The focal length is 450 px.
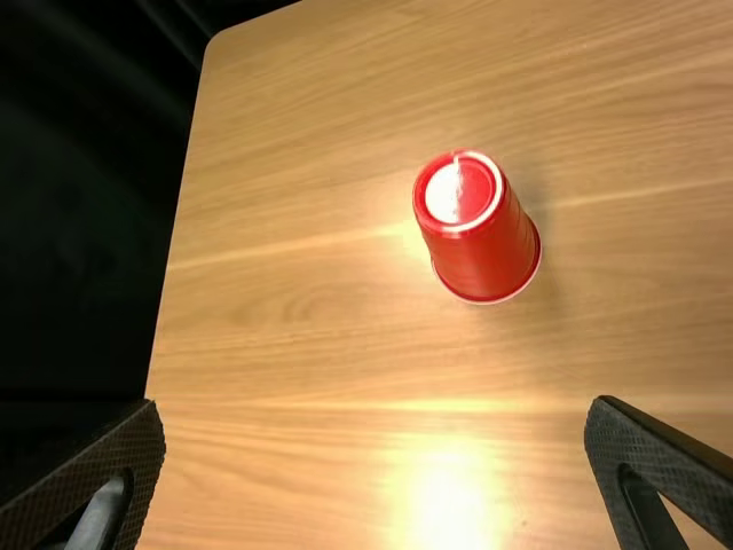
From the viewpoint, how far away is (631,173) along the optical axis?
36.5cm

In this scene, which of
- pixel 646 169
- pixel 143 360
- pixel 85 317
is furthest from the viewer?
pixel 143 360

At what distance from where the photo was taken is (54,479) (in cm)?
6.1

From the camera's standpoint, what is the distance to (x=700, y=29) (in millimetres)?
379

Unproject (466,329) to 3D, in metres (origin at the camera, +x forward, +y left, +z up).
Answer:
(0.379, -0.081, -0.048)

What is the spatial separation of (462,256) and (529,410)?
0.13 m

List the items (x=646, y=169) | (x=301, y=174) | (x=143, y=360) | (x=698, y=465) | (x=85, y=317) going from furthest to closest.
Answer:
(x=143, y=360), (x=85, y=317), (x=301, y=174), (x=646, y=169), (x=698, y=465)

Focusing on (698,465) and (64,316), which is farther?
(64,316)

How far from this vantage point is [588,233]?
1.197ft

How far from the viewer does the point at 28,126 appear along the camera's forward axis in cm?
58.7

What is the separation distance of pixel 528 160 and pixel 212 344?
0.36 metres

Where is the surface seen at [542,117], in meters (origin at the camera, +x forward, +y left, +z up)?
(0.410, -0.158, 0.143)

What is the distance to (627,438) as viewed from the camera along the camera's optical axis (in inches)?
2.77

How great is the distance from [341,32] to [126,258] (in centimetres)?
50.2

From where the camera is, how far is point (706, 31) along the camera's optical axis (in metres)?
0.38

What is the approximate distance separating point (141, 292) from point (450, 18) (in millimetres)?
649

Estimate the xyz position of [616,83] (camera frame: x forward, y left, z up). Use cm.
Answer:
(39.3, -21.8, 16.8)

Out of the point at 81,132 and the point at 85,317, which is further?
the point at 85,317

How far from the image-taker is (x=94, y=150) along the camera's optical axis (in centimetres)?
66.7

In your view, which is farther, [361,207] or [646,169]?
[361,207]

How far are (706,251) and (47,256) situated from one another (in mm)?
777

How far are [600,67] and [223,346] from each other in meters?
0.45

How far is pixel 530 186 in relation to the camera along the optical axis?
0.40m
